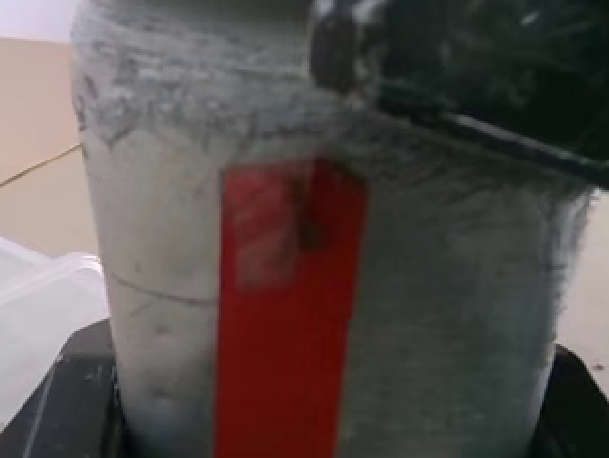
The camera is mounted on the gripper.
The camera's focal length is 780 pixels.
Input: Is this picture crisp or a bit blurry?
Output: a bit blurry
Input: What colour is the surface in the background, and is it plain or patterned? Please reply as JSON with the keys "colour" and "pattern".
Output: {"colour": "beige", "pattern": "plain"}
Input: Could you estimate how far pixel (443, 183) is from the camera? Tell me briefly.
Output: Depth: 56 mm.
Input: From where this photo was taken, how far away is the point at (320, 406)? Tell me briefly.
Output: 59 mm from the camera.
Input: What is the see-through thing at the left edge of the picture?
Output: a clear plastic container
